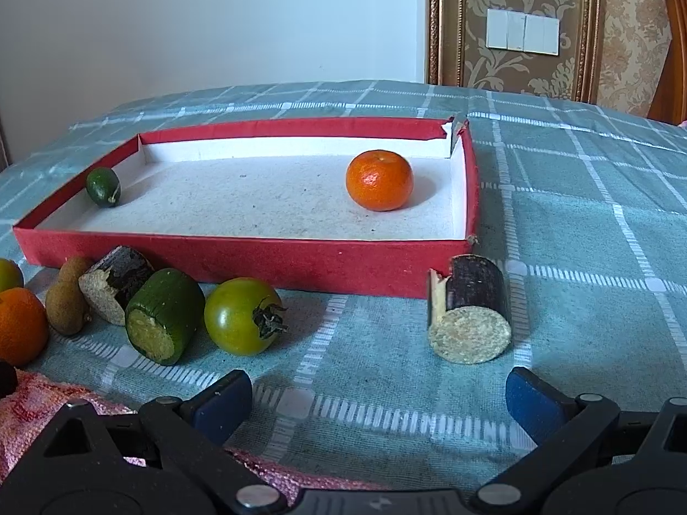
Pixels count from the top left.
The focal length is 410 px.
Input: Which is horizontally closer to the left edge of the image, the orange located at column 378, row 176 or the green tomato located at column 241, row 316?
Output: The green tomato
Input: Someone meant to say 'the right one' of the orange located at column 378, row 176 and the green tomato located at column 241, row 316, as the camera sees them, but said 'the left one' by mistake. Which did they intend, the green tomato located at column 241, row 316 or the orange located at column 378, row 176?
Output: The orange
Input: If the robot collected items in top-down order as shown in the photo, which of the orange located at column 378, row 176 or the green tomato located at column 241, row 316 would be collected later?
Output: The green tomato
